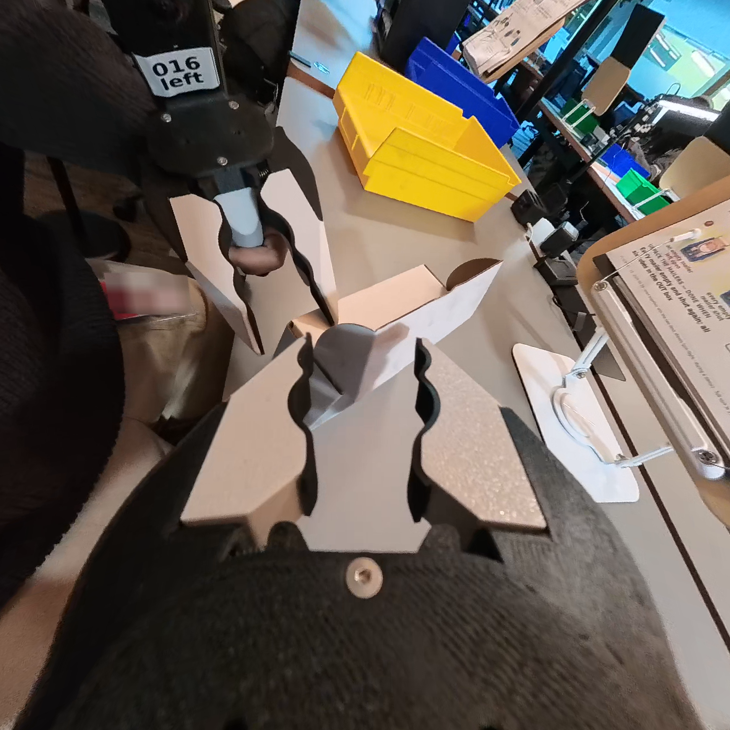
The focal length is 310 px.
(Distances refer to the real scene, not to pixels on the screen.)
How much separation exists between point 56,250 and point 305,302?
209 mm

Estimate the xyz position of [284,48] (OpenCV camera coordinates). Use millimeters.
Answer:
(-213, -847, 823)

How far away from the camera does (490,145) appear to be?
596 millimetres

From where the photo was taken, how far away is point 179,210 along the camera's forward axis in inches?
6.95

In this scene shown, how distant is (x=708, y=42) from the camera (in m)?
4.52

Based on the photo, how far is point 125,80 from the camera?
0.22m

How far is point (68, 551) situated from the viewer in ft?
0.72

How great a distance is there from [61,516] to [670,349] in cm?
51.5

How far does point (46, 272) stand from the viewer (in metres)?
0.24

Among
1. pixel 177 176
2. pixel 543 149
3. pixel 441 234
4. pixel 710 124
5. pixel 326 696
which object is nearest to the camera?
pixel 326 696

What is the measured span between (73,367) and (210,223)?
6.18 inches

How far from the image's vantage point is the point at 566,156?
212.9 centimetres

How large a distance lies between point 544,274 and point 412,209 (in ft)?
1.07

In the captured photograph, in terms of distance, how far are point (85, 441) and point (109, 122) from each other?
231mm

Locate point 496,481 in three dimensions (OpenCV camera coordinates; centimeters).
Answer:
(3.0, 2.6, 7.0)

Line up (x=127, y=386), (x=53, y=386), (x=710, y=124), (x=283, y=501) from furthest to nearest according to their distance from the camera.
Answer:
(x=710, y=124) > (x=127, y=386) > (x=53, y=386) > (x=283, y=501)

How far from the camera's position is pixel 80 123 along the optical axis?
22.1cm

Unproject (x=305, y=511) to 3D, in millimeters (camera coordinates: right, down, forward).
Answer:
(-14, 36, 76)

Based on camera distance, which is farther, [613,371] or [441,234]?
[613,371]

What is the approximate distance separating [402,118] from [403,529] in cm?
70.0

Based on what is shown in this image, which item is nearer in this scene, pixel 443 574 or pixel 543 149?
pixel 443 574

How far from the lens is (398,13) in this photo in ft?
2.62

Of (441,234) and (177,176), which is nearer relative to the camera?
(177,176)
